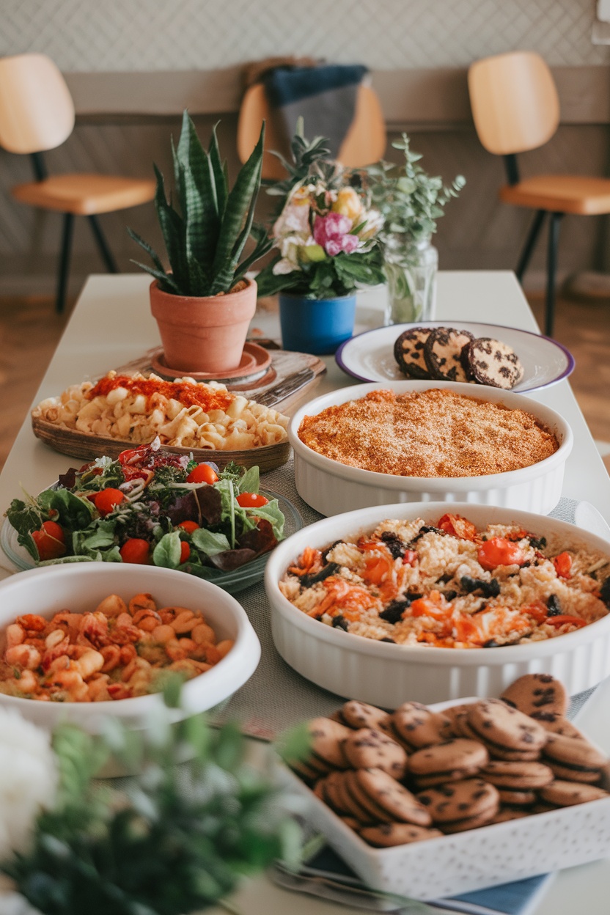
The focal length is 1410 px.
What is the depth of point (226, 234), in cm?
161.6
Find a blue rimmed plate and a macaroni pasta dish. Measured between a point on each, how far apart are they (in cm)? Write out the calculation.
Blue rimmed plate: pixel (525, 345), depth: about 171.4 cm
Macaroni pasta dish: pixel (163, 413), depth: about 146.3 cm
Offset in the image plane: about 42.5 cm
Depth offset = 171.4 - 146.3 = 25.1 cm
Straight-line distance = sqrt(offset in the image plane^2 + depth offset^2) = sqrt(42.5^2 + 25.1^2) = 49.4 cm
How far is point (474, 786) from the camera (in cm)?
93.3
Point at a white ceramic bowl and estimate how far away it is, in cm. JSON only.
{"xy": [395, 489], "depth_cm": 128.8}
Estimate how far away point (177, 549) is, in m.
1.206
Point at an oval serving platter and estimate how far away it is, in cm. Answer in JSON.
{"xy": [116, 446], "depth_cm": 144.8}
